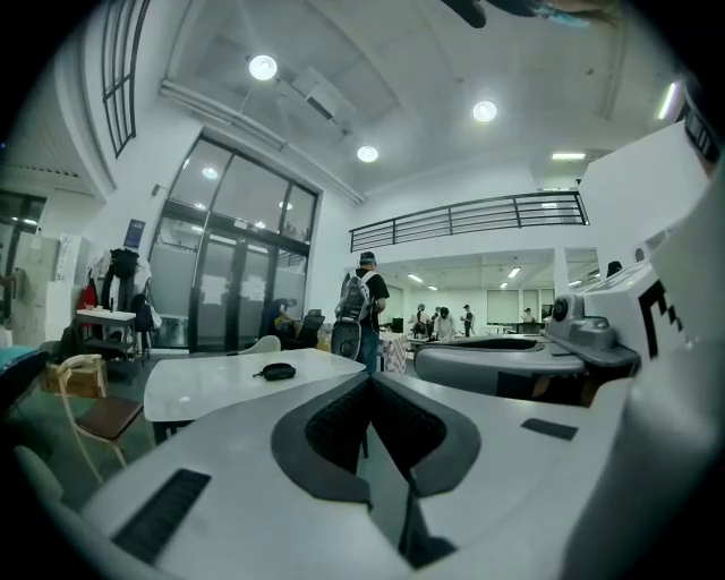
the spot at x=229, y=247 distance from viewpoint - 283 centimetres
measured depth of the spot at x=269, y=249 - 353 centimetres
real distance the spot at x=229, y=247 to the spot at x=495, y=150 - 613 centimetres
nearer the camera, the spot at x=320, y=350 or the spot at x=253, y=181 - the spot at x=320, y=350
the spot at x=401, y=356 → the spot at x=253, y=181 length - 466 centimetres
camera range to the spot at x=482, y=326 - 583 centimetres
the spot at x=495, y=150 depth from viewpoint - 269 centimetres
